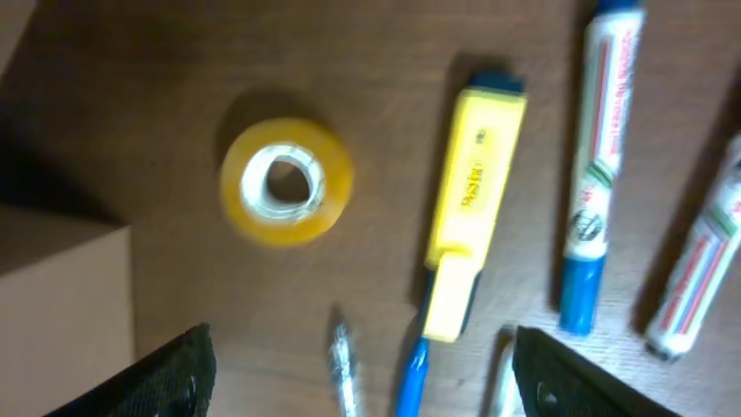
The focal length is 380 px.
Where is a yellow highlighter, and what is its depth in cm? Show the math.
Position in the image: (470, 209)
Edges: (432, 340), (498, 74)
Size in pixels = sqrt((498 - 432)**2 + (340 - 74)**2) = 274 px
Physical size ~ 12.1 cm
Depth = focal length * physical size / size in pixels = 380 * 12.1 / 274 = 16.8 cm
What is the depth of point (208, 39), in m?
0.17
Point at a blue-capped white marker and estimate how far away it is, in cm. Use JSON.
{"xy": [596, 162], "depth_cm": 14.7}
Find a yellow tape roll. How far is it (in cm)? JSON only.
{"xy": [285, 183], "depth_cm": 18.0}
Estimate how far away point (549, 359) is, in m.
0.08
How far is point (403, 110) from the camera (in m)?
0.17
